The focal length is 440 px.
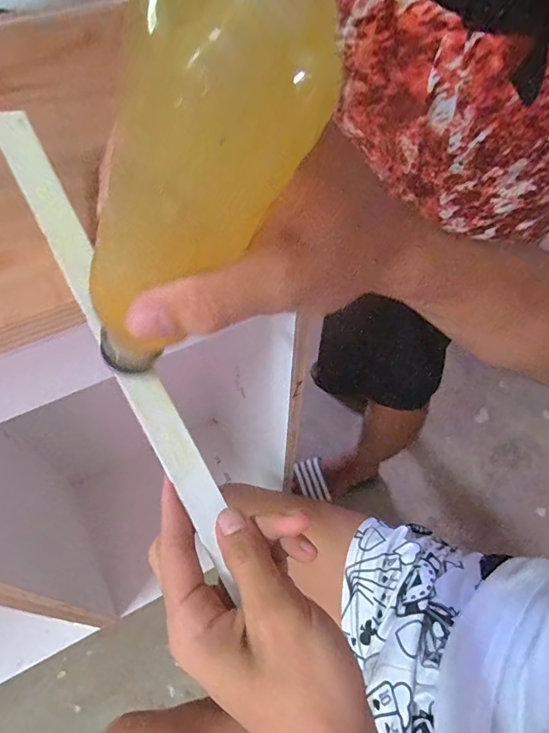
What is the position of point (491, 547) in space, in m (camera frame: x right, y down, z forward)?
(0.541, 0.461, 1.010)

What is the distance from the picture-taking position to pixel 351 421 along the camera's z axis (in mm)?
1179

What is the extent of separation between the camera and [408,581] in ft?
1.505

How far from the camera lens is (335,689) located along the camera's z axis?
16.9 cm

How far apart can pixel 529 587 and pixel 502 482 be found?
32.12 inches

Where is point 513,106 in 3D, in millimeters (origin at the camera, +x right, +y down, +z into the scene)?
(190, -197, 380)

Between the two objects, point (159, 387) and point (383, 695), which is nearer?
point (159, 387)

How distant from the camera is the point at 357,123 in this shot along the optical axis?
472 mm

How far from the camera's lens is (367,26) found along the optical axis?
429 mm

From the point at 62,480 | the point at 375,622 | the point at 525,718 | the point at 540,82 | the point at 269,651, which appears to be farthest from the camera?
the point at 62,480

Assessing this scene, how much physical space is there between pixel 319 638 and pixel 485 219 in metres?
0.416

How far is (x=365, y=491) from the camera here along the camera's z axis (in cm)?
105.6

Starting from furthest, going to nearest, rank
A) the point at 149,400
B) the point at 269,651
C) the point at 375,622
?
the point at 375,622 → the point at 149,400 → the point at 269,651

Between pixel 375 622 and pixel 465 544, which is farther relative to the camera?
pixel 465 544

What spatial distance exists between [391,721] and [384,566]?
0.512 ft

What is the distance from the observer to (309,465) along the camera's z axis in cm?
106.8

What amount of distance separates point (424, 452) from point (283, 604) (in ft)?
3.486

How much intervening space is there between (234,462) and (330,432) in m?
0.271

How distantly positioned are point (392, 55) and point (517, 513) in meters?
1.064

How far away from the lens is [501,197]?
1.416 feet

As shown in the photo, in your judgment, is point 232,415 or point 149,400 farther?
point 232,415

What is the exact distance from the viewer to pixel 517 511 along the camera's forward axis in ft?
3.529

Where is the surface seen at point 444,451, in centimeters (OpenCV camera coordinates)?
(47.0, 25.1, 116.4)
